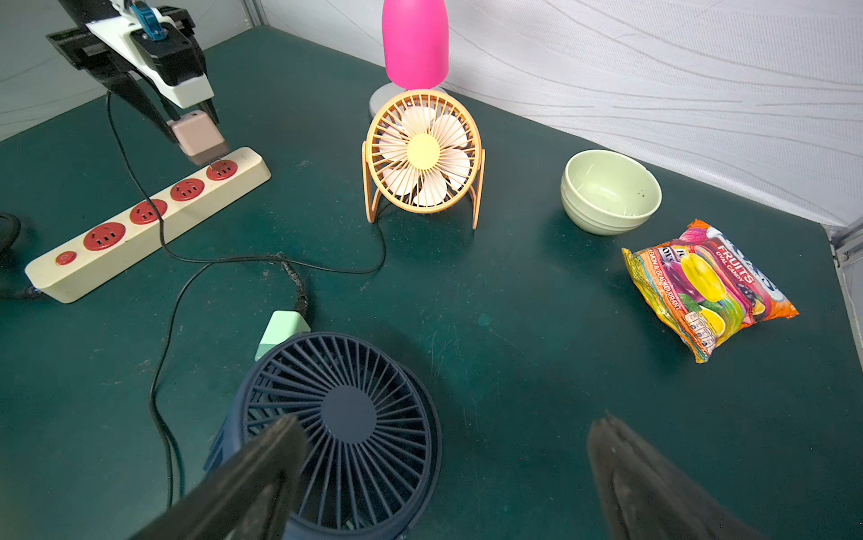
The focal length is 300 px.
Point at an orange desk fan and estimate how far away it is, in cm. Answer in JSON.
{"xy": [424, 154], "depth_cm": 35.5}
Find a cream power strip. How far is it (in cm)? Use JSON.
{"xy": [82, 263], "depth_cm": 31.7}
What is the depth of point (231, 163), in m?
0.412
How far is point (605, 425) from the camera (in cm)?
8.3
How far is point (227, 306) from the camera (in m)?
0.333
